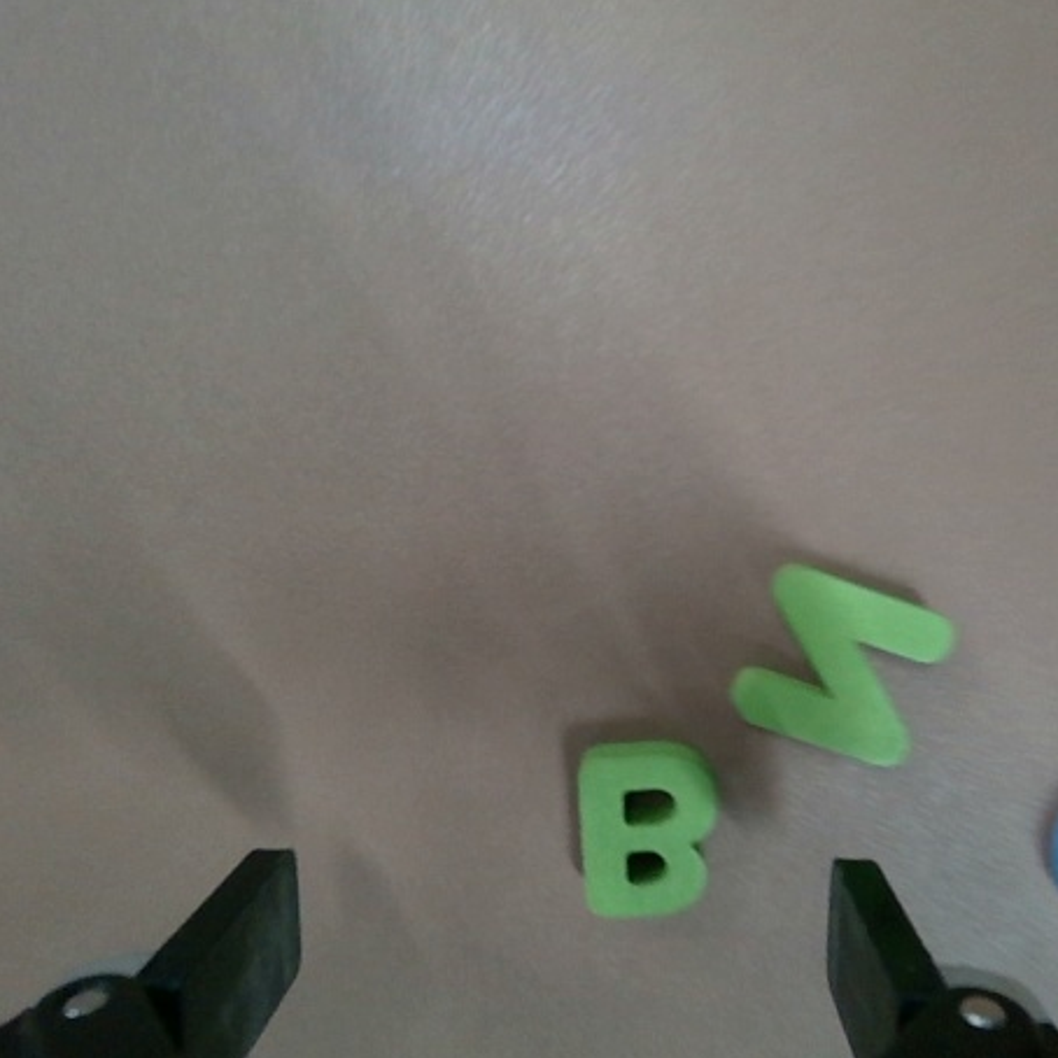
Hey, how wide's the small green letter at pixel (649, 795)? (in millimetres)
23 millimeters.
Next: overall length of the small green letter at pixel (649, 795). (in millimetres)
33 millimeters.
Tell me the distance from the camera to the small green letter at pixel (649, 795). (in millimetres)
168 millimeters.
